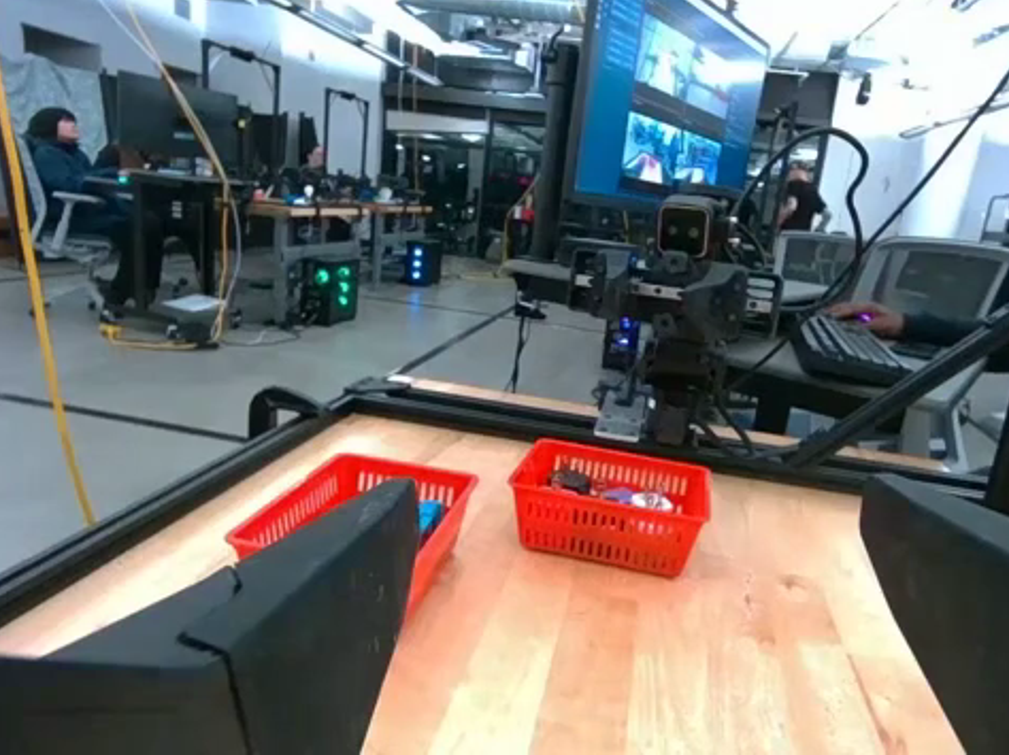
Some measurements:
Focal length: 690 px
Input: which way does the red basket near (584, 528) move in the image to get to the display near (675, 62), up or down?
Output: up
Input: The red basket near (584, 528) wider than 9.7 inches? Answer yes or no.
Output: No.
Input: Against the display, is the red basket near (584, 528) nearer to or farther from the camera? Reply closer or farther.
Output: closer
